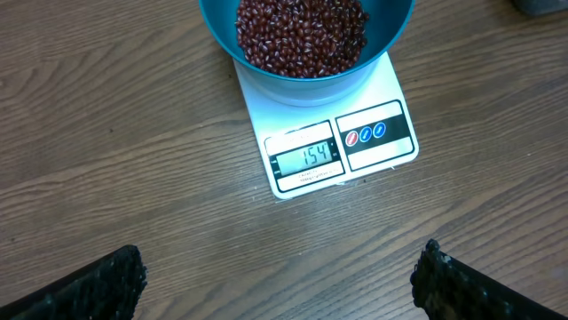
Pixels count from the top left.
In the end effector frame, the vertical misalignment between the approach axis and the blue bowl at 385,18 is 7.4 cm up.
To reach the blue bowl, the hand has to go right.
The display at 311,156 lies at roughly 28.4 cm from the camera.
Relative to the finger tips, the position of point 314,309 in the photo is lower.
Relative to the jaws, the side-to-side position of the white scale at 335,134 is 5.1 cm right.
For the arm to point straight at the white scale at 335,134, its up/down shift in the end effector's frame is 3.0 cm down.
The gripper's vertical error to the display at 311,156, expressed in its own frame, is 4.8 cm down.
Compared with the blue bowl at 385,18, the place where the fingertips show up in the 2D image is lower.
